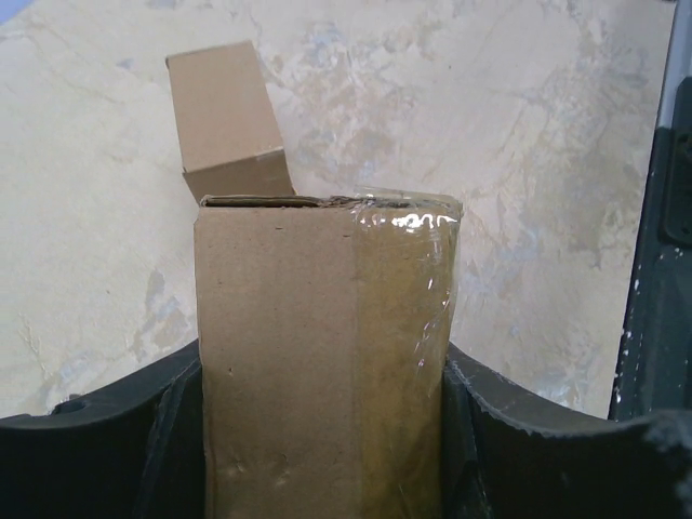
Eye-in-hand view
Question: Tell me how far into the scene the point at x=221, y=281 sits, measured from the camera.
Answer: 0.099 m.

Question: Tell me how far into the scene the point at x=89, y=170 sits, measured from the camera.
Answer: 0.377 m.

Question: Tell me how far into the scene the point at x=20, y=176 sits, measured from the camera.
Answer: 0.375 m.

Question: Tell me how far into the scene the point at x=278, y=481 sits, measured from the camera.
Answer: 0.101 m.

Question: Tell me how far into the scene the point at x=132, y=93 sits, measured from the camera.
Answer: 0.423 m.

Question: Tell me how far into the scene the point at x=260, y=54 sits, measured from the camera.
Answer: 0.447 m.

